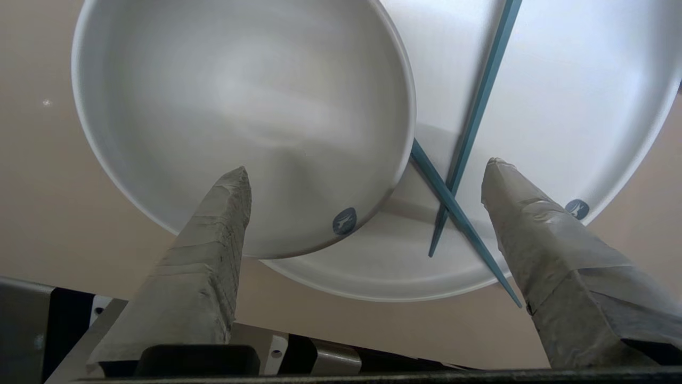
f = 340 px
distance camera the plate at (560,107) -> 6.8 inches
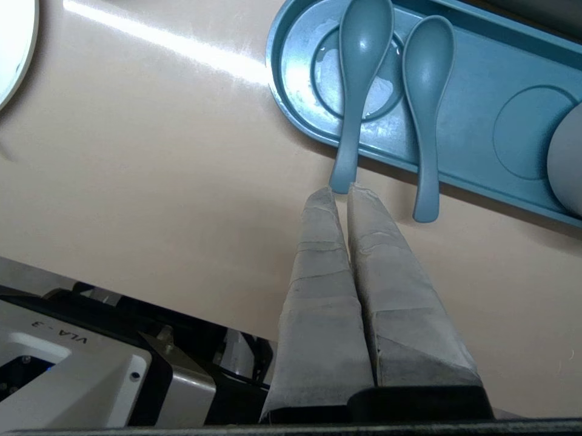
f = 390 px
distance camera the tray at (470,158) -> 11.9 inches
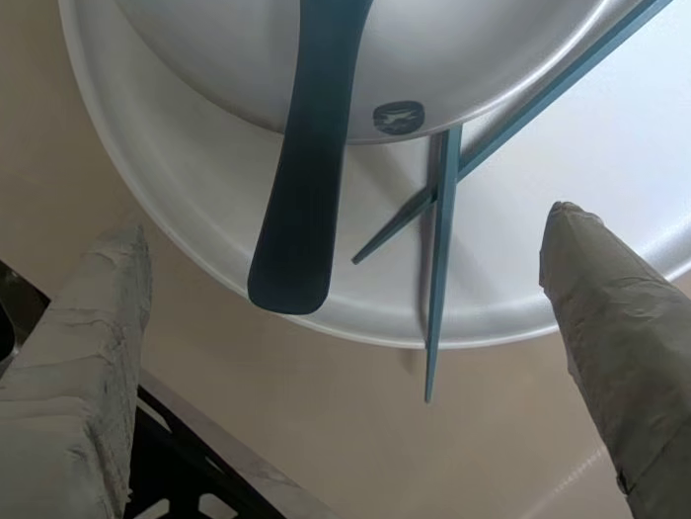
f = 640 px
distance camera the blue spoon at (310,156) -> 5.4 inches
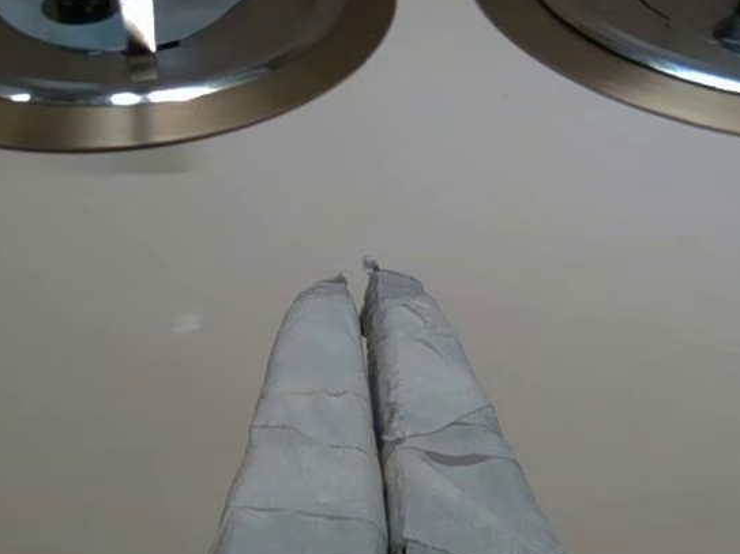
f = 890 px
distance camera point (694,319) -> 13.3 inches
